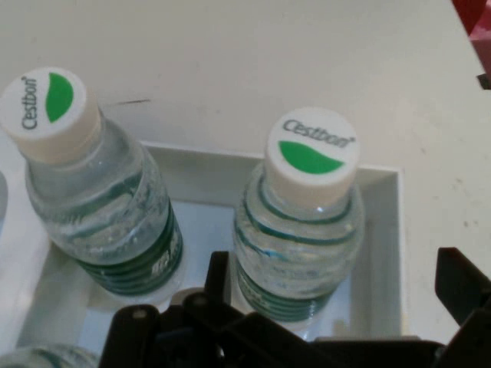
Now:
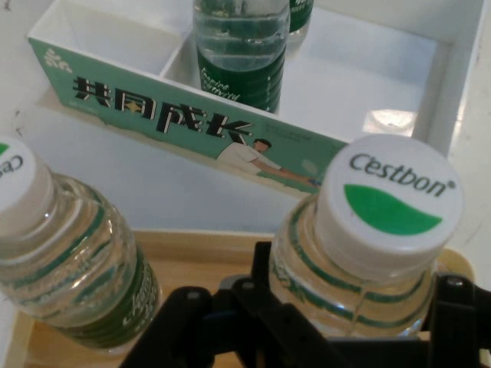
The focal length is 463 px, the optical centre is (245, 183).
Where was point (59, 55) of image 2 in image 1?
out of view
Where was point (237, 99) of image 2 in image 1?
out of view
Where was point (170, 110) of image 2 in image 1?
out of view
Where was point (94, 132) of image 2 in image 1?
out of view
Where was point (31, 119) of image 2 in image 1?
out of view
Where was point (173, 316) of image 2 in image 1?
on the gripper
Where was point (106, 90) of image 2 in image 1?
out of view
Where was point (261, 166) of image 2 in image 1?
out of view
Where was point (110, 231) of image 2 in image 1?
moved
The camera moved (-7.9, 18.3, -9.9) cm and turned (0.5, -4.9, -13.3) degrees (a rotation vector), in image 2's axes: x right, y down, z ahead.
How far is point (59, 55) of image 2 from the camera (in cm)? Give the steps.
In image 1: out of view, so can't triangulate
Estimated depth ≈ 34.0 cm
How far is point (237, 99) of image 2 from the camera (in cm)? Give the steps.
In image 1: out of view, so can't triangulate
Estimated depth ≈ 32.1 cm
